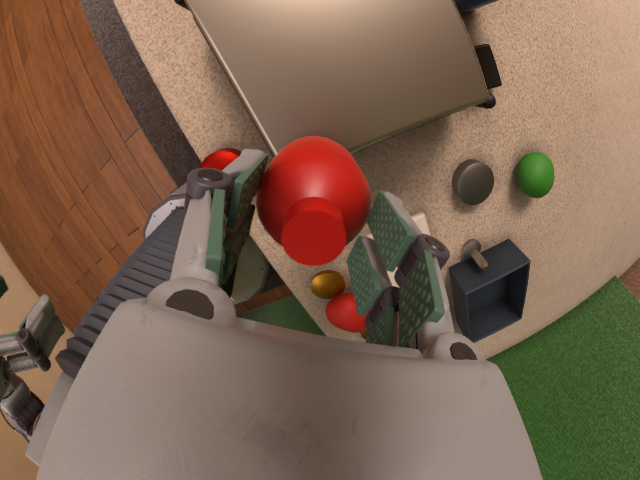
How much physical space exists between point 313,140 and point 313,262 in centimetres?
7.4

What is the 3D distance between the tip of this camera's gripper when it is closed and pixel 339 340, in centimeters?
8.7

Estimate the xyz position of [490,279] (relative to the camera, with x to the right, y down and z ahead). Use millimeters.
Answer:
(282, 65, 358)

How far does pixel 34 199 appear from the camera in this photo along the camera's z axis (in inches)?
41.00

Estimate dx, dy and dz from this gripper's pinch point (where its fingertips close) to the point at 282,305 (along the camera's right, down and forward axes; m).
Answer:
(-0.197, 0.360, 1.218)

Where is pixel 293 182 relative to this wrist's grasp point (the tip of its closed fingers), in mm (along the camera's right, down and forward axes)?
(-8, -20, -12)

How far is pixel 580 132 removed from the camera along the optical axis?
27.7 centimetres

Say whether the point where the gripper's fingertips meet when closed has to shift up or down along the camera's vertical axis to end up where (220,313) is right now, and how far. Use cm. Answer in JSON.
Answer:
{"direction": "down", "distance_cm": 1.9}

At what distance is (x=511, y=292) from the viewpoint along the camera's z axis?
440 mm

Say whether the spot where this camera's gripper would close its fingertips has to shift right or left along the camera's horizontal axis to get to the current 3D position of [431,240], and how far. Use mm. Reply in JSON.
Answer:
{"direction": "right", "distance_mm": 49}

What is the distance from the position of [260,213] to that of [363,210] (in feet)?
0.178

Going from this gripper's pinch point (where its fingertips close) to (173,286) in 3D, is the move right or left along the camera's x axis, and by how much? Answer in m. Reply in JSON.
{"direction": "left", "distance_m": 0.021}

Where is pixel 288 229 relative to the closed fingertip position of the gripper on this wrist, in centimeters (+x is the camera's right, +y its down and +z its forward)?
(-0.9, 0.3, -2.2)

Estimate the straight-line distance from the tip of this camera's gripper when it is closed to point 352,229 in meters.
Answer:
0.021

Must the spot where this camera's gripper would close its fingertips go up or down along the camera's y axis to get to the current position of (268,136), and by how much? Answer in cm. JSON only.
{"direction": "up", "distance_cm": 7.5}

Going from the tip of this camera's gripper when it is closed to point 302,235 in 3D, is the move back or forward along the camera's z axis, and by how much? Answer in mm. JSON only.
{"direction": "back", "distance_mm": 20}

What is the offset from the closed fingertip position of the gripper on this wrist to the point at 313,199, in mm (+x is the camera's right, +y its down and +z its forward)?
(2, -11, -16)

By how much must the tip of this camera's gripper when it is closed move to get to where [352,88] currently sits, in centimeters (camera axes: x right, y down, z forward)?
(2.9, -10.8, 4.2)

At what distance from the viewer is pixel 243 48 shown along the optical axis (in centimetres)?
15.1
